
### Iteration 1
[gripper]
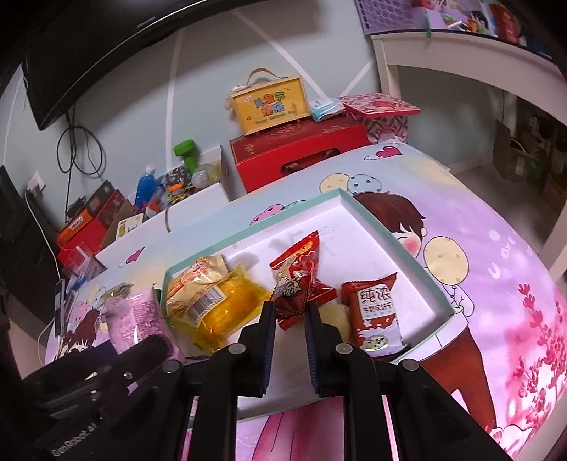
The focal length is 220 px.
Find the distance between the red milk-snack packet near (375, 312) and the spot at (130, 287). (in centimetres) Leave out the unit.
41.5


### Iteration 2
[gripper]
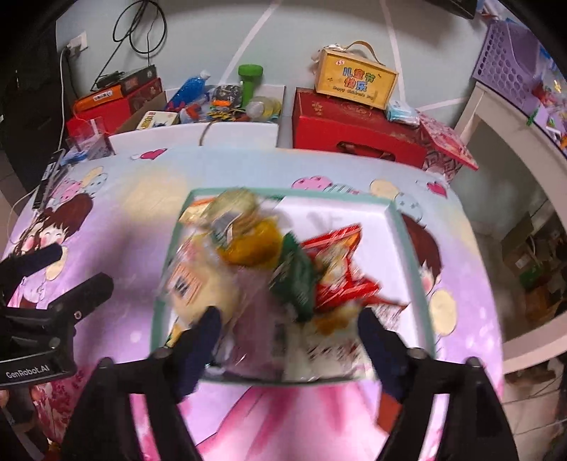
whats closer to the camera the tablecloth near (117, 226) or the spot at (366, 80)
tablecloth near (117, 226)

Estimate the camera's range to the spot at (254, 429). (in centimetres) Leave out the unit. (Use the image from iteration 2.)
15.6

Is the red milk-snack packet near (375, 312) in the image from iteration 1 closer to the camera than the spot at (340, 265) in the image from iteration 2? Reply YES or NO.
YES

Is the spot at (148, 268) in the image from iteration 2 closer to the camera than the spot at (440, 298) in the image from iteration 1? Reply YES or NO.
NO

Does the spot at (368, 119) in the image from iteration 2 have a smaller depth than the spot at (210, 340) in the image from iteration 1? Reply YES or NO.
NO

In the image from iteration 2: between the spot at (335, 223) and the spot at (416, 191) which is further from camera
spot at (416, 191)

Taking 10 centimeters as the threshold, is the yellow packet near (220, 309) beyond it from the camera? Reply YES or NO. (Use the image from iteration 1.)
YES

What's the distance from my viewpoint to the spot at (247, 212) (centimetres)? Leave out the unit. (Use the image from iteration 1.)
38.2

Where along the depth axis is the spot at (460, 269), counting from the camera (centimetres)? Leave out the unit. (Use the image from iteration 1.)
18.8

